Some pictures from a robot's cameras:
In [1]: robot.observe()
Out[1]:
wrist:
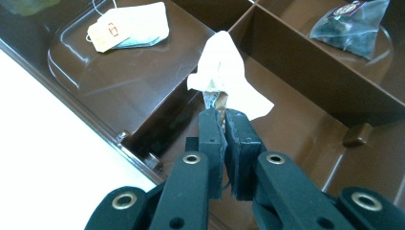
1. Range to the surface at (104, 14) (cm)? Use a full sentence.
The depth of the surface at (104, 14) is 18.1 centimeters.
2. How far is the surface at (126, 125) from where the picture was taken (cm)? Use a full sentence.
The distance between the lens and the surface at (126, 125) is 15.6 centimeters.
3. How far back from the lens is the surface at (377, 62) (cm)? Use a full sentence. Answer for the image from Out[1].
The distance between the lens and the surface at (377, 62) is 19.6 centimeters.
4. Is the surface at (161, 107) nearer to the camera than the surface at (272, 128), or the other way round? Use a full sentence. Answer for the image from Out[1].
Of the two, the surface at (272, 128) and the surface at (161, 107), the one nearest the camera is the surface at (161, 107).
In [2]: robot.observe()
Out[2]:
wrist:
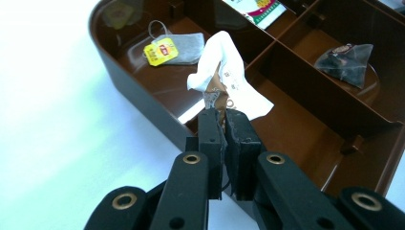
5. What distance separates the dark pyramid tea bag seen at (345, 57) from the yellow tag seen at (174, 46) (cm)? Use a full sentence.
The 3D distance between the dark pyramid tea bag seen at (345, 57) and the yellow tag seen at (174, 46) comes to 19.0 centimeters.
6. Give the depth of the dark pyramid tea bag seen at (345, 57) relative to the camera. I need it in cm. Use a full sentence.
The picture puts the dark pyramid tea bag seen at (345, 57) at a depth of 22.9 centimeters.
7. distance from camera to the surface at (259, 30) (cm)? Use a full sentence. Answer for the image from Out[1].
Looking through the camera, the surface at (259, 30) is about 15.7 centimeters away.
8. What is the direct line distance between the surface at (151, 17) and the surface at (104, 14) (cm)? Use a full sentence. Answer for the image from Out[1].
Measured in 3D, the distance from the surface at (151, 17) to the surface at (104, 14) is 4.3 centimeters.
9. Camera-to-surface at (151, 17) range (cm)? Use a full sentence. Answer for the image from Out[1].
The camera's distance to the surface at (151, 17) comes out to 17.7 centimeters.
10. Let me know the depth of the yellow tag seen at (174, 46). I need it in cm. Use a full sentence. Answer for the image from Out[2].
The estimated depth of the yellow tag seen at (174, 46) from the camera is 22.6 centimeters.
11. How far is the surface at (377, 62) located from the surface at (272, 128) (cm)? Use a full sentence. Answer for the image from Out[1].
The distance of the surface at (377, 62) from the surface at (272, 128) is about 13.1 centimeters.
